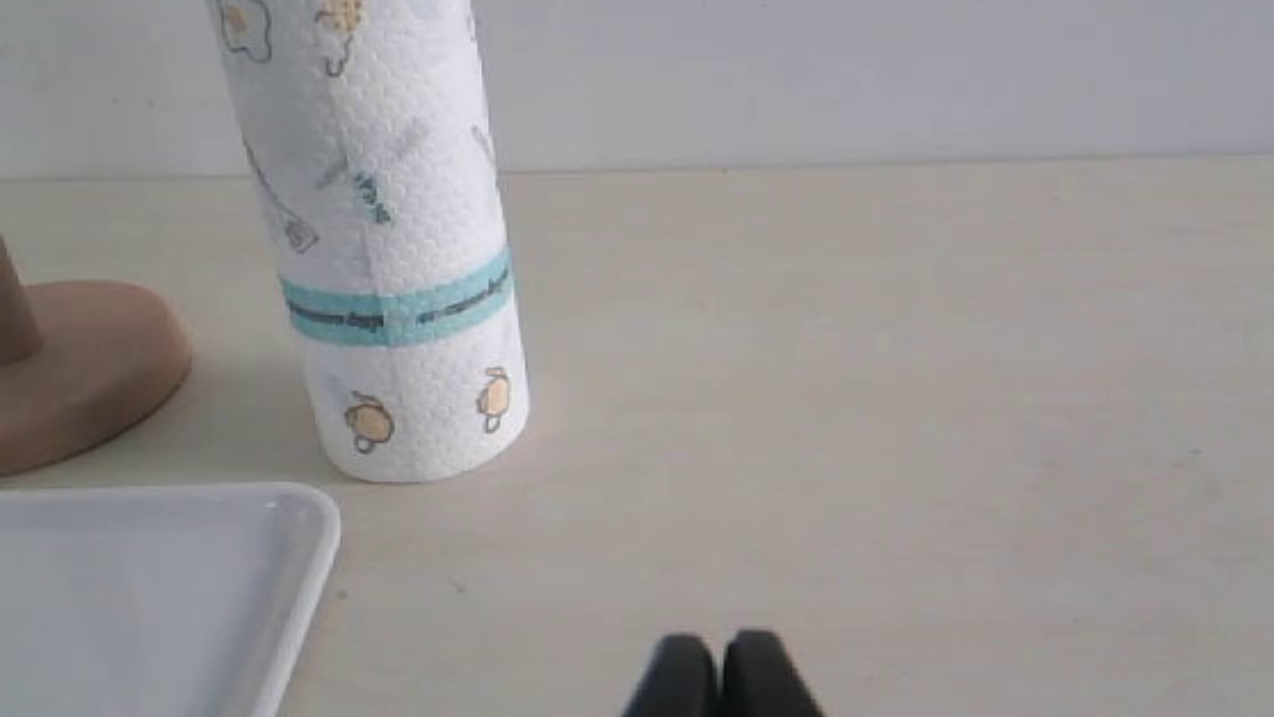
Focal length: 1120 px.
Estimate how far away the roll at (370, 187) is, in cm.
36.2
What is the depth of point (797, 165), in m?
0.66
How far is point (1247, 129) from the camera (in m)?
0.64
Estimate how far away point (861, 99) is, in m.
0.63
